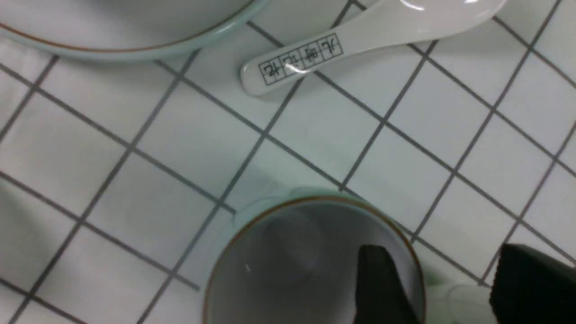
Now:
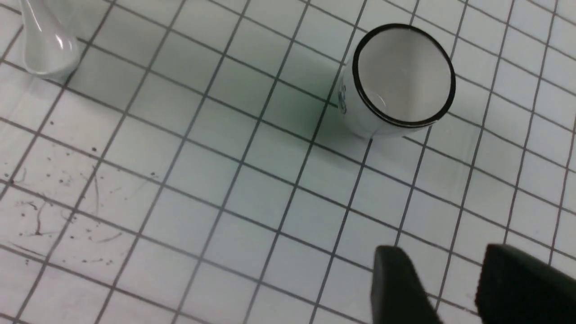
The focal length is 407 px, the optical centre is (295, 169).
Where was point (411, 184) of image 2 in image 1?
out of view
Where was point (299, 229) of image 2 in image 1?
out of view
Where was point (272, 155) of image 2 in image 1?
out of view
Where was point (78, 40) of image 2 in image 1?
out of view
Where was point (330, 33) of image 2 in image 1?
[417, 179]
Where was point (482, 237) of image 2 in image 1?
out of view
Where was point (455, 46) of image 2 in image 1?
out of view
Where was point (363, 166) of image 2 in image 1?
out of view
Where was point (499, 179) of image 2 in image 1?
out of view
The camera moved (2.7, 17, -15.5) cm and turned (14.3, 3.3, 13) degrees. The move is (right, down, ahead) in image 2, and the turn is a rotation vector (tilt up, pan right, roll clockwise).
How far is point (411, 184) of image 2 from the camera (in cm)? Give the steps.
In image 1: out of view, so can't triangulate
Estimated depth ≈ 35.4 cm
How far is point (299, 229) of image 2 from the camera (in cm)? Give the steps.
In image 1: out of view, so can't triangulate
Estimated depth ≈ 32.3 cm
